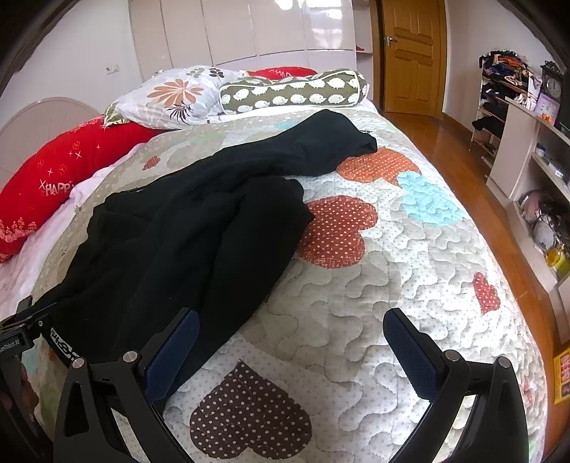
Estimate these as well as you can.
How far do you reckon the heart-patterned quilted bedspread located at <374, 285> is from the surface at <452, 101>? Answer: The heart-patterned quilted bedspread located at <374, 285> and the surface at <452, 101> are 3.055 meters apart.
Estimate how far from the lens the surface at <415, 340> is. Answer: The camera sees the surface at <415, 340> at a depth of 0.070 meters.
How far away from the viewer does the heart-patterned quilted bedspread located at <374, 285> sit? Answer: Measured from the camera, the heart-patterned quilted bedspread located at <374, 285> is 0.152 meters away.
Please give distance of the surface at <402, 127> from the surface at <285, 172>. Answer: The vector from the surface at <402, 127> to the surface at <285, 172> has a length of 2.151 meters.
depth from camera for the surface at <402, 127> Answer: Along the camera's viewing axis, the surface at <402, 127> is 1.764 meters out.
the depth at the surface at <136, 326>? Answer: The depth of the surface at <136, 326> is 0.129 meters.
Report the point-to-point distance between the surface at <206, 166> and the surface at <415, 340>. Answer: The surface at <206, 166> and the surface at <415, 340> sit about 0.326 meters from each other.
